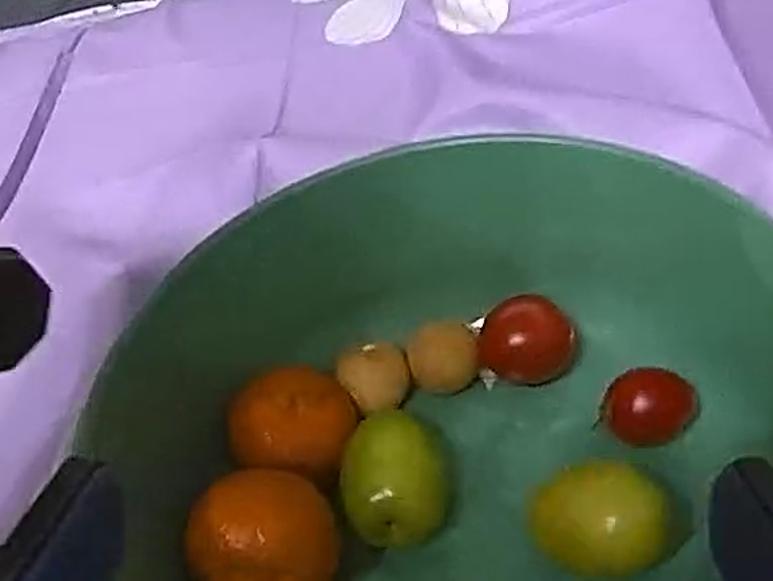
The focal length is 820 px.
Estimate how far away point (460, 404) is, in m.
0.282
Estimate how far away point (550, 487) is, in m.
0.230
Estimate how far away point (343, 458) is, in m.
0.246
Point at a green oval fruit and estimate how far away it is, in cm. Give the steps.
Position in the image: (396, 485)
Endpoints: (382, 411), (405, 546)
Size in the image = √((405 − 382)² + (546 − 411)²) = 137 px
Physical size ≈ 4.2 cm
Distance from the camera = focal length × physical size ÷ size in the image = 820 × 4.2 ÷ 137 = 25.1 cm
